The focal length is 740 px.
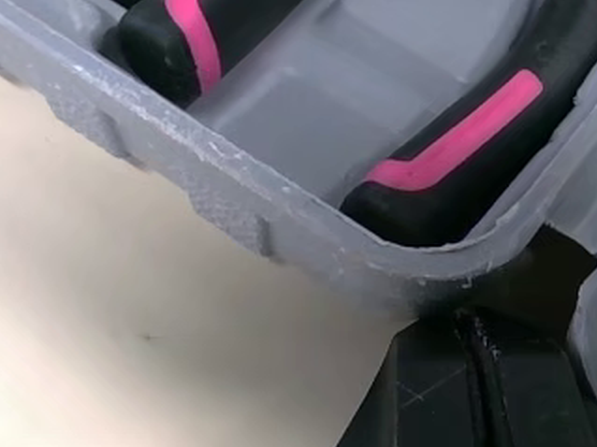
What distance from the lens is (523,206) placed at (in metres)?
0.084

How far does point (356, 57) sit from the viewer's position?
117 millimetres

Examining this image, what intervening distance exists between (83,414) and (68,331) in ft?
0.038

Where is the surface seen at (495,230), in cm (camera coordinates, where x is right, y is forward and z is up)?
(2.2, 8.2, -0.1)

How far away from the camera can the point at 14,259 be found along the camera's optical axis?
0.107 meters

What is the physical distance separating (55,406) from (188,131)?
0.040 m

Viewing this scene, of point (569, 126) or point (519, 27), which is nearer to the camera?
point (569, 126)

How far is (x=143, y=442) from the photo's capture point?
0.096 meters

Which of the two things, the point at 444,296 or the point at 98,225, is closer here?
the point at 444,296

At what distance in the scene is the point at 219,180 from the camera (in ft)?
0.306

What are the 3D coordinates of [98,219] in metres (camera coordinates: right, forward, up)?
(-0.028, 0.109, 0.000)

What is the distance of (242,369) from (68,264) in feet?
0.095

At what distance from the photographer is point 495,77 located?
0.099 metres

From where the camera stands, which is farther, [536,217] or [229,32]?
[229,32]

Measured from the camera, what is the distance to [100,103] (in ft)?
0.326

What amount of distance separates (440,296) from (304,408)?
26mm

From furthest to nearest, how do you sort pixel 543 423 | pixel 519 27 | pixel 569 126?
pixel 519 27 > pixel 569 126 > pixel 543 423

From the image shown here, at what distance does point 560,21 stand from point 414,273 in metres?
0.049

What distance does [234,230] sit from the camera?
0.334 feet

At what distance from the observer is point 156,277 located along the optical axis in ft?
0.344

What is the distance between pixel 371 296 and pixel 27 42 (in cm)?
5.4

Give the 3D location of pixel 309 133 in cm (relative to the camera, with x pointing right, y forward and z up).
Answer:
(0.2, 11.1, 1.3)

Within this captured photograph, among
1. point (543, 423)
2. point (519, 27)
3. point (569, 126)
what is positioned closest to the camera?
point (543, 423)
